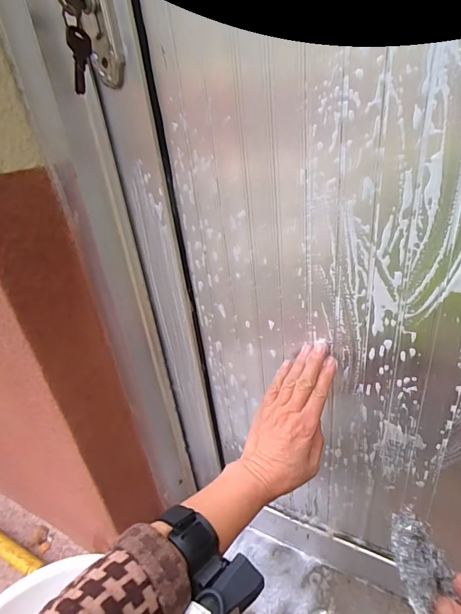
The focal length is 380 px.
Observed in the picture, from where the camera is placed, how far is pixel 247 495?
0.362 m

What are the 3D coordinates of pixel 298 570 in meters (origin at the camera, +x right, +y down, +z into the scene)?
(0.117, 0.455, 0.628)

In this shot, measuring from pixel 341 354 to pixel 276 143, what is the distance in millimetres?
230

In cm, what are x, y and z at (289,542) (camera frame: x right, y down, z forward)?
(10.6, 42.2, 65.6)

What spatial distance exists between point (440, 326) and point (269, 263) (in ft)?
0.603

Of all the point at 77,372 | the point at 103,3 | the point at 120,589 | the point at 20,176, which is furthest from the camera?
the point at 77,372

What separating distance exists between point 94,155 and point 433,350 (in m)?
0.415

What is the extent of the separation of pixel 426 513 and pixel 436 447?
0.119 meters

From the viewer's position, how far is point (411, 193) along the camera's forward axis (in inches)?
12.56

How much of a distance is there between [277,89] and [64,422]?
1.536 ft

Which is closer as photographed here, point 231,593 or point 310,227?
point 231,593

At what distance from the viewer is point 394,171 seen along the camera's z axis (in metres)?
0.318

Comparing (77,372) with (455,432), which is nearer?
(455,432)

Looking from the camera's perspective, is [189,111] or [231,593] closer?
[231,593]

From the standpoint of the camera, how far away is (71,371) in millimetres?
516

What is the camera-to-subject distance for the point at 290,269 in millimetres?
413

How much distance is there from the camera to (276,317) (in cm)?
45.3

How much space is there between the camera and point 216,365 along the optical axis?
0.551 meters

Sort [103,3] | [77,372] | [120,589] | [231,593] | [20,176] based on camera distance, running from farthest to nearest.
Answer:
[77,372], [20,176], [103,3], [231,593], [120,589]

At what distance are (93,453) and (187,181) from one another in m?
0.412

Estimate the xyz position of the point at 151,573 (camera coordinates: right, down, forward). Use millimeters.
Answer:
(-60, 203, 281)

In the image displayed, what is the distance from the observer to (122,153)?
0.444m

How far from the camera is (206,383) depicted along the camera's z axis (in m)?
0.576
